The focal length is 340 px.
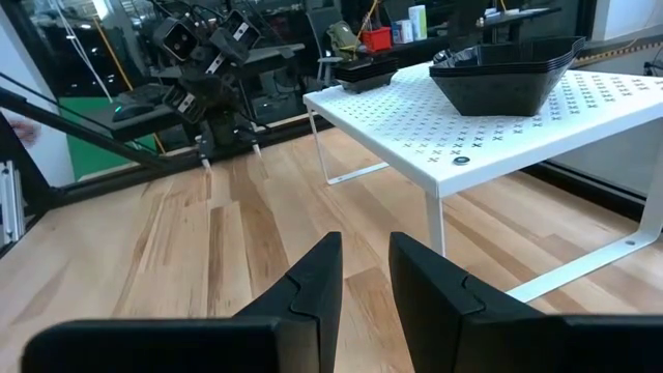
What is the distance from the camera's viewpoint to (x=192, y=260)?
38.4cm

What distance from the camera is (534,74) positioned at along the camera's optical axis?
0.700 ft

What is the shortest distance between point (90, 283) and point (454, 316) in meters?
0.450

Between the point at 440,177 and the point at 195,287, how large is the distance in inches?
10.98

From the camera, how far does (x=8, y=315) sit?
1.165 ft

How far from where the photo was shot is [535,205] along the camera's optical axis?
0.356 meters

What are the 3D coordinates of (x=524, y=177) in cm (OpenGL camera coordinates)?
(22.9, 1.2, -40.9)

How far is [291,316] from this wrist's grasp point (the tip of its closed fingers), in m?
0.055

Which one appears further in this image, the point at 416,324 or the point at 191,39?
the point at 191,39

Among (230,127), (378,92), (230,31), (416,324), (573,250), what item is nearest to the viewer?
(416,324)

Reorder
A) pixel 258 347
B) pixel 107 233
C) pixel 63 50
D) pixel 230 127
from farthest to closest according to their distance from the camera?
1. pixel 63 50
2. pixel 230 127
3. pixel 107 233
4. pixel 258 347

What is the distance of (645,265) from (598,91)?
0.144m

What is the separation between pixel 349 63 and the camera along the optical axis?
41.1 cm

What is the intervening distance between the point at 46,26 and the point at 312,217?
8.283 feet

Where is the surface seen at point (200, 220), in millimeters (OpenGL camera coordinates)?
(-191, -46, -463)

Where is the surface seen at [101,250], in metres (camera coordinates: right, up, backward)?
(-0.314, -0.083, -0.439)

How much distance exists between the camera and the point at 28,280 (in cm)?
40.8

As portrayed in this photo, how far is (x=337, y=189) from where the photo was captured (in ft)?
1.543

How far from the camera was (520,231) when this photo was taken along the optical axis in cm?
32.6

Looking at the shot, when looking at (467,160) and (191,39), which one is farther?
(191,39)

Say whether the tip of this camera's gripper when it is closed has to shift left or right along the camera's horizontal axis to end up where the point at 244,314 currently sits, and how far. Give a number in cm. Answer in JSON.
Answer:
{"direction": "left", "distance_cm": 2.7}

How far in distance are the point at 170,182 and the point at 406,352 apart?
51.8 centimetres

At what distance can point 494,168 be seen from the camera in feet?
0.632

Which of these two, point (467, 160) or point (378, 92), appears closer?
point (467, 160)

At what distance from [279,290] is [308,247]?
30.4 cm

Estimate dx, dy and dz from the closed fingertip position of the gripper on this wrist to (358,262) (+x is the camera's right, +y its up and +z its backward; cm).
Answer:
(1.0, -5.6, -22.1)

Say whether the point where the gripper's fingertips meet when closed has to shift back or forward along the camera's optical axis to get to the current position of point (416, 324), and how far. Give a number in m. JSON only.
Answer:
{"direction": "back", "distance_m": 0.030}
